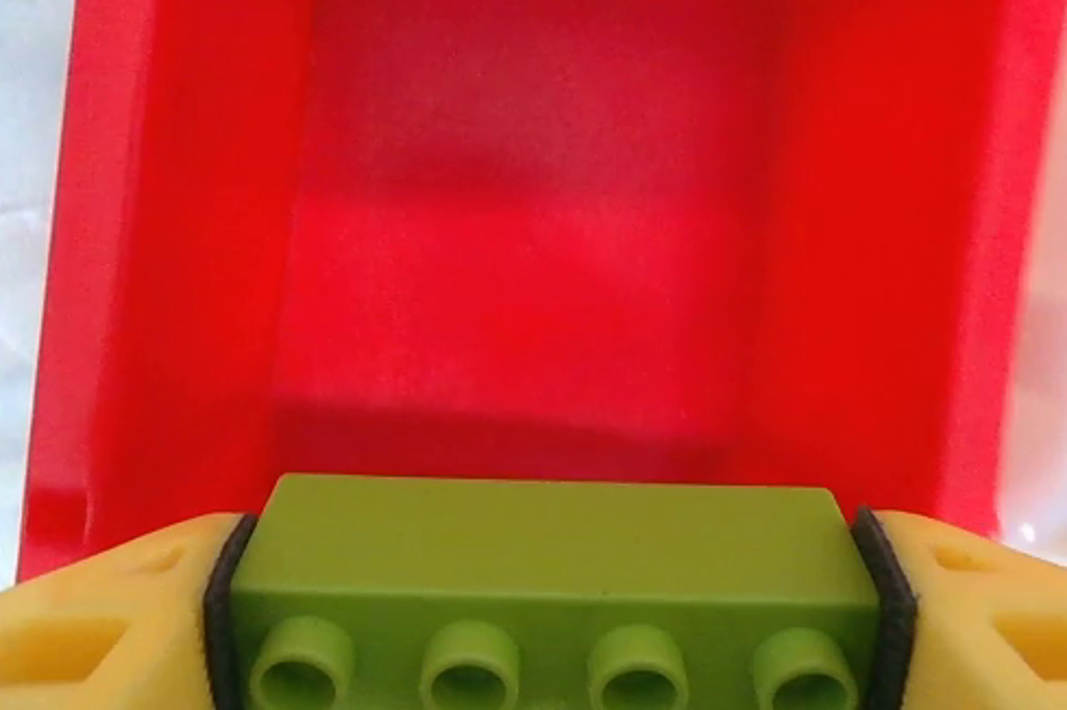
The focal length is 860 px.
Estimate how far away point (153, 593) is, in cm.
7.3
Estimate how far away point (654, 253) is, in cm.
18.1
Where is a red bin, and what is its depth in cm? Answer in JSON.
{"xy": [149, 157], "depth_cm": 10.1}
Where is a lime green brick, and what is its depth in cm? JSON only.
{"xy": [552, 582], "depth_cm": 7.6}
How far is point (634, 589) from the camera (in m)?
0.076
